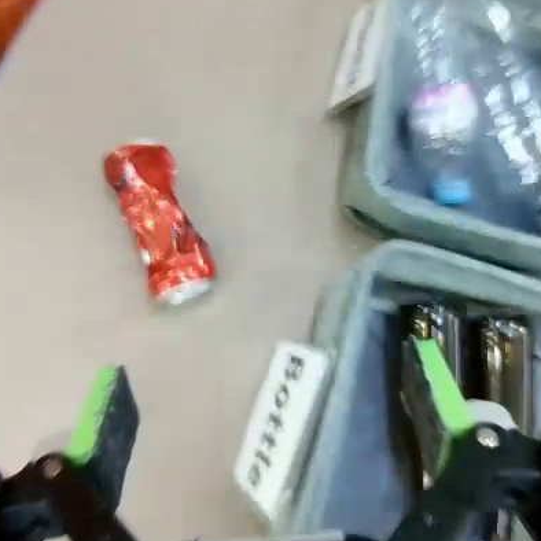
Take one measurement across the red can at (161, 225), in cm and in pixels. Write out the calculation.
Physical size ≈ 12.3 cm
Edge pixels: (130, 144), (190, 298)
Apparent size = √((190 − 130)² + (298 − 144)²) = 165 px
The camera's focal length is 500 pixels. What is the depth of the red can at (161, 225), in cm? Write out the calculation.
Distance = focal length × physical size / apparent size = 500 × 12.3 / 165 = 37.3 cm
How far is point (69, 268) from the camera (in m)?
0.38
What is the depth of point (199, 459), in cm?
35.5
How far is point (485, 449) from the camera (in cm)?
9.0
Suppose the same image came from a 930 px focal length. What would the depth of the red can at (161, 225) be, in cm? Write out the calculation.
Distance = focal length × physical size / apparent size = 930 × 12.3 / 165 = 69.3 cm
